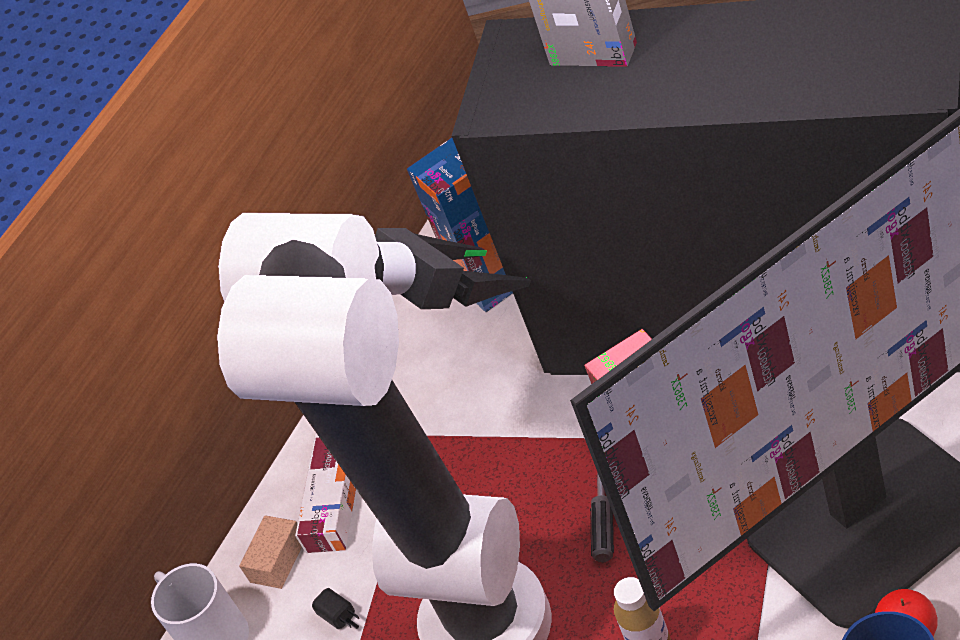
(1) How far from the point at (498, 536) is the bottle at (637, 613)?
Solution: 0.16m
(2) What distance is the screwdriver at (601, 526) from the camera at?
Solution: 1.91m
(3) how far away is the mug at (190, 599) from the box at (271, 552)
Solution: 0.10m
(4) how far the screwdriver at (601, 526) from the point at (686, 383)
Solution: 0.41m
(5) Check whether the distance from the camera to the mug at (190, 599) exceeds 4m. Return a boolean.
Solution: false
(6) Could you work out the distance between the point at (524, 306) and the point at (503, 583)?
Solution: 0.37m
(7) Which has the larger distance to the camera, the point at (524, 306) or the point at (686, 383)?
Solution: the point at (524, 306)
